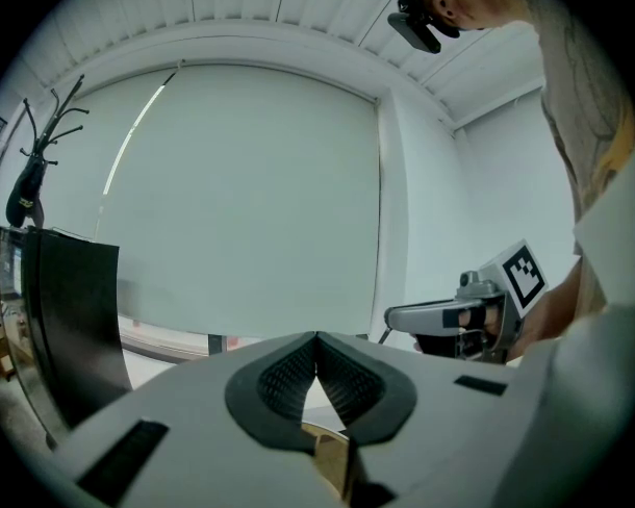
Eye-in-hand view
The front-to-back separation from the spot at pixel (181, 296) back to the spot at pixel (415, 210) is 8.5 inches.
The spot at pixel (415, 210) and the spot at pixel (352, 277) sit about 21.6 inches from each other.
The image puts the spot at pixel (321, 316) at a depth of 32.4 inches.
